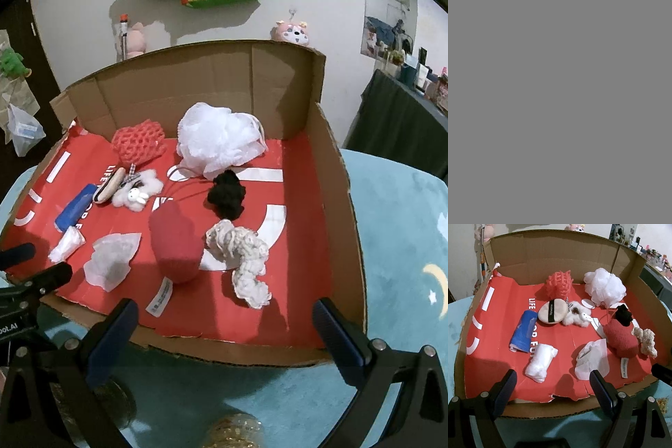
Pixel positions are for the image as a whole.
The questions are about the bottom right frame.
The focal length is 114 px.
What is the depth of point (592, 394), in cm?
12.8
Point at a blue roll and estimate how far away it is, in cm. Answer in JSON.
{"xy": [523, 331], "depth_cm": 16.2}
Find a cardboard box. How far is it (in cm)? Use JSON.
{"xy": [632, 272], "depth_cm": 21.1}
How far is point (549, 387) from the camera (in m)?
0.139
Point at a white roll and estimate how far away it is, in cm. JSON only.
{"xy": [540, 364], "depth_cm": 13.6}
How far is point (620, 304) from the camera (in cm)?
24.3
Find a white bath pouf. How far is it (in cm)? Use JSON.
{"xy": [605, 286], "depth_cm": 18.5}
